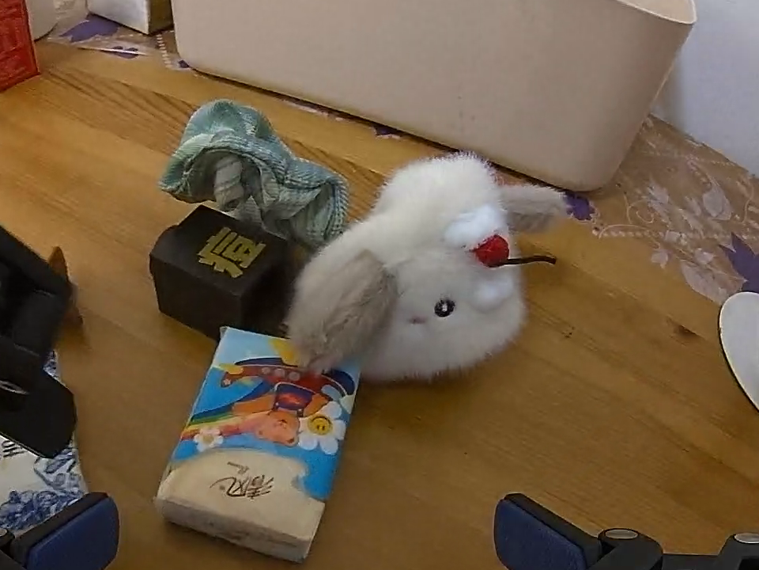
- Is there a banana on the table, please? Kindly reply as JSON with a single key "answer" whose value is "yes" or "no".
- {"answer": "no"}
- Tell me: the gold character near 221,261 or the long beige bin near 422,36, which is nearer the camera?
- the gold character
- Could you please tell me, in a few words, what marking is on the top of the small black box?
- A gold-coloured character
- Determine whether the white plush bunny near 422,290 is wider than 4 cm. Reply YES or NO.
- YES
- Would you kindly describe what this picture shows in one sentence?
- A fluffy white plush animal with floppy grey ears sits on a wooden table beside a small black box, a crumpled teal cloth and a colourful tissue pack, with a large cream container behind them and dark gripper parts at the edges.
